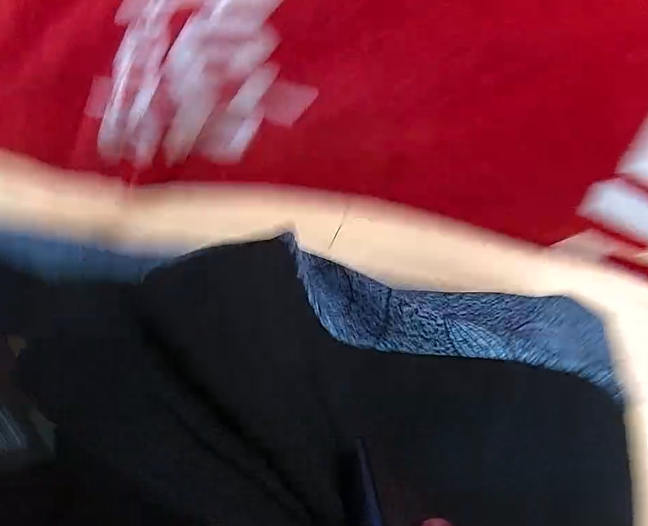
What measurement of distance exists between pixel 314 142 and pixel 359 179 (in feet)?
0.120

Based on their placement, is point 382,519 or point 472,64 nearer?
point 382,519

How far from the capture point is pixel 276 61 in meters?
0.227

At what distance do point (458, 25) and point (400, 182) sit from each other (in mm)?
106

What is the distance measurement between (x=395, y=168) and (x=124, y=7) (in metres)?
0.226

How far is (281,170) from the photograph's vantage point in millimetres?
274

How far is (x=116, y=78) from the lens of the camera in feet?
0.874

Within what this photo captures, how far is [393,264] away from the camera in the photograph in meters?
0.258

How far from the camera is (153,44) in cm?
24.5

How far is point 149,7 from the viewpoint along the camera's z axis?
0.238 meters

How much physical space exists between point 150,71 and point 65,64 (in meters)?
0.096

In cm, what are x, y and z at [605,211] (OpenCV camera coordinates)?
(17.5, -4.0, 22.2)

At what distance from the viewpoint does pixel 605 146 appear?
0.198 meters

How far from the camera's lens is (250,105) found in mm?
248

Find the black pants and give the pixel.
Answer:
[247, 391]

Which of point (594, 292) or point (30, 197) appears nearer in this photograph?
point (594, 292)

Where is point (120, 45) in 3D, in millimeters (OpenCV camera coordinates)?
(-143, -167, 257)

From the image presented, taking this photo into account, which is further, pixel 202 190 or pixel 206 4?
pixel 202 190
